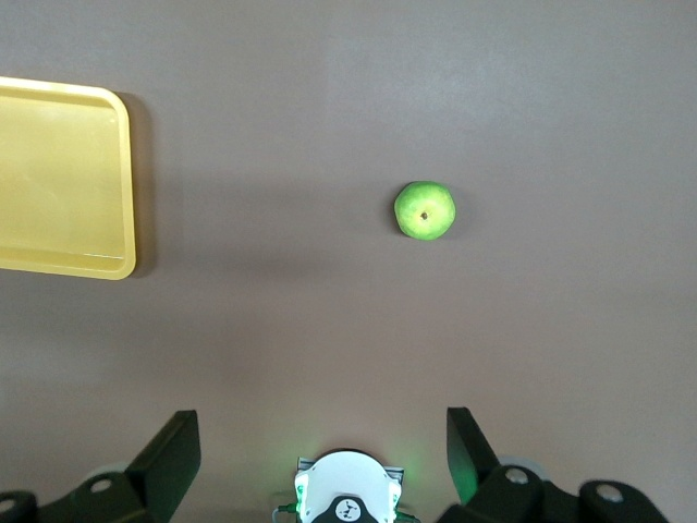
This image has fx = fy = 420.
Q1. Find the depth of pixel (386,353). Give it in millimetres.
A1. approx. 669 millimetres

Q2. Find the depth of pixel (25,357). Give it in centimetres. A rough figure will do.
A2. approx. 70 centimetres

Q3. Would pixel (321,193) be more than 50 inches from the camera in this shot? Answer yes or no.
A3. no

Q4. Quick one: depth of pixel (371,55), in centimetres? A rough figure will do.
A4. approx. 54 centimetres

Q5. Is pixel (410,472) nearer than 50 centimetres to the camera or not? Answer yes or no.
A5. no

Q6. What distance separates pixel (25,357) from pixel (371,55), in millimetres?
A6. approx. 727 millimetres

